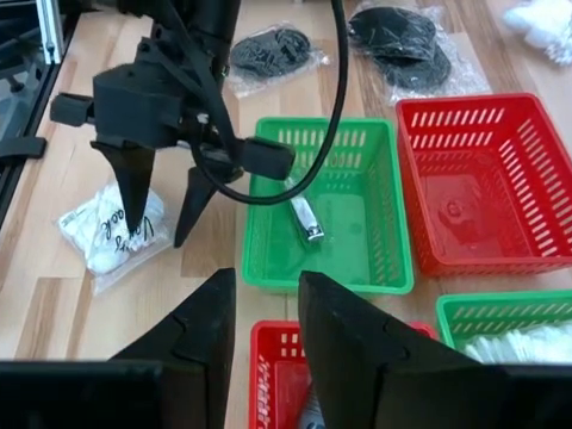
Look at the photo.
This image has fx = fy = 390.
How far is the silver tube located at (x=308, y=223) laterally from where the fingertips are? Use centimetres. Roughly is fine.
6 centimeters to the right
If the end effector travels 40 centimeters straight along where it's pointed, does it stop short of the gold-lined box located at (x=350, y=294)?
gold-lined box not visible
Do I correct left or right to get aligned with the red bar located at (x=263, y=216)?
not visible
